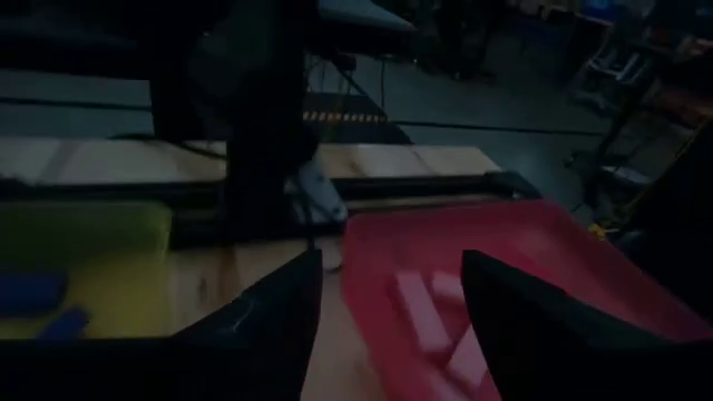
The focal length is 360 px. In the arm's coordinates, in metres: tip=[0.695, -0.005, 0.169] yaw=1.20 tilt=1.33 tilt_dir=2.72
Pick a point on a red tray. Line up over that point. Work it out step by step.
Red tray: pixel (524, 232)
Spot straight below the gripper: below the picture
Offset right in the picture: about 0.207 m
Offset up in the picture: about 0.238 m
Picture right, in the arm's axes = (cos(yaw), sin(yaw)) = (cos(1.20), sin(1.20)) = (0.362, 0.932)
Picture up, in the arm's axes = (-sin(yaw), cos(yaw)) = (-0.932, 0.362)
Move = offset right * picture right + offset up * picture up = 0.207 * (0.362, 0.932) + 0.238 * (-0.932, 0.362) = (-0.147, 0.279) m
New position = tip + move = (0.695, -0.005) + (-0.147, 0.279) = (0.548, 0.274) m
Length of the move = sqrt((-0.147)^2 + 0.279^2) = 0.315 m
Lined up before moving (within 0.02 m)? 0.315 >= 0.02, so no
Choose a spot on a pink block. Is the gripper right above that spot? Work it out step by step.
Pink block: pixel (429, 329)
Spot straight below the gripper: below the picture
Offset right in the picture: about 0.072 m
Offset up in the picture: about 0.096 m
Picture right, in the arm's axes = (cos(yaw), sin(yaw)) = (cos(1.20), sin(1.20)) = (0.362, 0.932)
Picture up, in the arm's axes = (-sin(yaw), cos(yaw)) = (-0.932, 0.362)
Move = offset right * picture right + offset up * picture up = 0.072 * (0.362, 0.932) + 0.096 * (-0.932, 0.362) = (-0.063, 0.102) m
New position = tip + move = (0.695, -0.005) + (-0.063, 0.102) = (0.632, 0.097) m
Length of the move = sqrt((-0.063)^2 + 0.102^2) = 0.120 m
Lined up (within 0.02 m)? 0.120 >= 0.02, so no
